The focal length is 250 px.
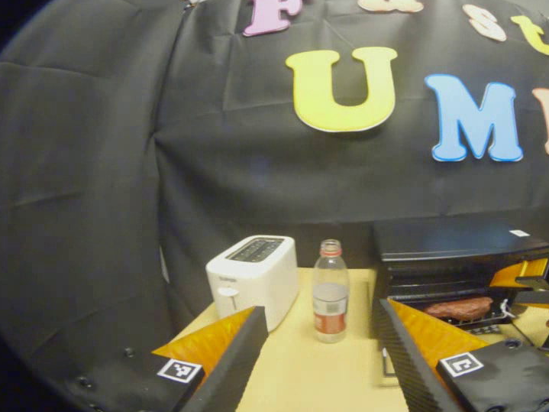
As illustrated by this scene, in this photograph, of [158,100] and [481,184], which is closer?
[481,184]

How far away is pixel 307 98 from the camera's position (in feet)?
2.167

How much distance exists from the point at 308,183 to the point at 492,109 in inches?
26.86

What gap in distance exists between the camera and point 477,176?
0.537 metres

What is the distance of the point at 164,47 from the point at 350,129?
828 mm

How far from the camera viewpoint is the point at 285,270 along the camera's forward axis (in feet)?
1.678

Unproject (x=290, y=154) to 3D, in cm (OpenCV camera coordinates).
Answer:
(4.4, -17.0, 69.9)

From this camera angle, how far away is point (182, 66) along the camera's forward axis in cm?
75.3

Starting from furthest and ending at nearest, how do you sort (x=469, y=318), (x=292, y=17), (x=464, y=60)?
1. (x=292, y=17)
2. (x=464, y=60)
3. (x=469, y=318)

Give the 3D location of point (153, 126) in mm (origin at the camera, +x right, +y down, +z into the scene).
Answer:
(-442, -309, 749)

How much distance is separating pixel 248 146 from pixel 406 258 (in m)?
0.576

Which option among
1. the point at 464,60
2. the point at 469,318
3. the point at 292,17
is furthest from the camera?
the point at 292,17

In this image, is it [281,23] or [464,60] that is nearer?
[464,60]

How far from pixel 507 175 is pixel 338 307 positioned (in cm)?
70.0

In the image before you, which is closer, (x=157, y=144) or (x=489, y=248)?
(x=489, y=248)

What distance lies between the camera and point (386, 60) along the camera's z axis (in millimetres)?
573

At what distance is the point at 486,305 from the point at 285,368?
388 millimetres

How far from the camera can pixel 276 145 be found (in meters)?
0.705

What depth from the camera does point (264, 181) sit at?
0.733 meters

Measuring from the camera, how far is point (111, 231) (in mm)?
592

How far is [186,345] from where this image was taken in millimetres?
94

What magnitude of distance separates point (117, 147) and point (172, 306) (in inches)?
26.53

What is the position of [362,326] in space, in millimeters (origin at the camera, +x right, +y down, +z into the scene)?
(171, 289, 427)
